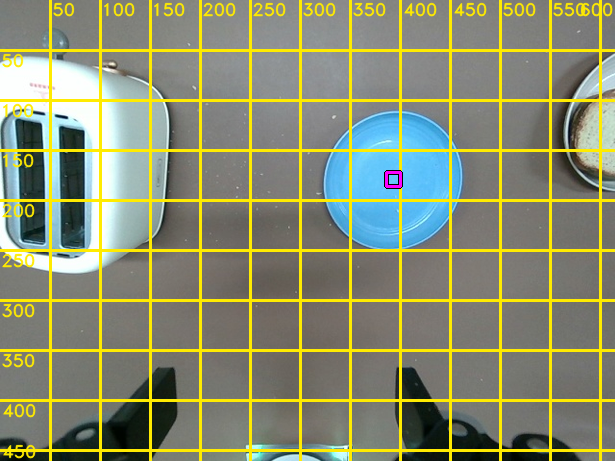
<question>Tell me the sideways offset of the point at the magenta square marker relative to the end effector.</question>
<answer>Estimate: 131 millimeters right.</answer>
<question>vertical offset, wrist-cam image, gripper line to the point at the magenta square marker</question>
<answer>Around 108 millimeters up, I think.</answer>
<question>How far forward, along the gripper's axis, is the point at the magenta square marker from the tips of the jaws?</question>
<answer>Approximately 393 millimeters.</answer>
